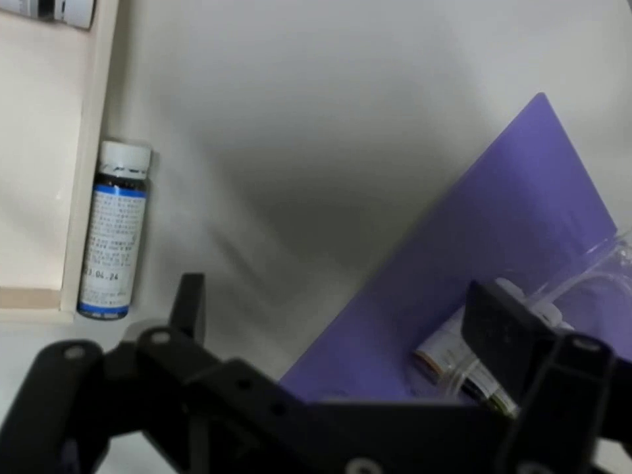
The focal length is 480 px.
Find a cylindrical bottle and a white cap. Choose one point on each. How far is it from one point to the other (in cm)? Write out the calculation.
Cylindrical bottle: at (120, 195), depth ≈ 21.1 cm
White cap: at (122, 158), depth ≈ 21.1 cm
Gap in the image plane ≈ 1.6 cm
Depth gap = 21.1 − 21.1 = 0.0 cm
Total distance = √(gap in the image plane² + depth gap²) = √(1.6² + 0.0²) = 1.6 cm
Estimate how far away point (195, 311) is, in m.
0.130
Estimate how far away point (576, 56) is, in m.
0.304
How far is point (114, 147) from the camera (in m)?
0.209
